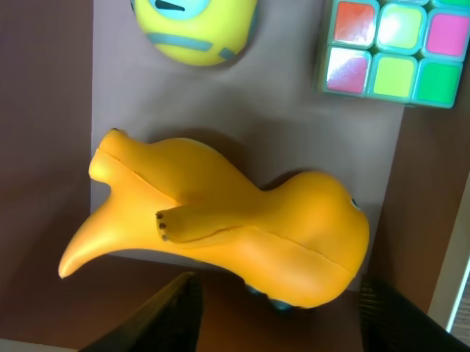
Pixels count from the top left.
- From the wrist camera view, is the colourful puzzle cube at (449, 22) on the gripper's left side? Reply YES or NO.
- NO
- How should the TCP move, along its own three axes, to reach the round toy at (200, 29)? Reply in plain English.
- In the end effector's own frame, reaching the round toy at (200, 29) takes a move of 0.032 metres left, 0.071 metres up and 0.078 metres forward.
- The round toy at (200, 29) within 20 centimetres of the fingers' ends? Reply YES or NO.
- YES
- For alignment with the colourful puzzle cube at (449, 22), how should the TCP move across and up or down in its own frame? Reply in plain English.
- The in-plane displacement from the gripper axis to the colourful puzzle cube at (449, 22) amounts to 0.070 metres right and 0.074 metres up.
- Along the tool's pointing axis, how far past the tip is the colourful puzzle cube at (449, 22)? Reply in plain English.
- The fingertips would come level with the colourful puzzle cube at (449, 22) after a forward move of 0.068 metres.
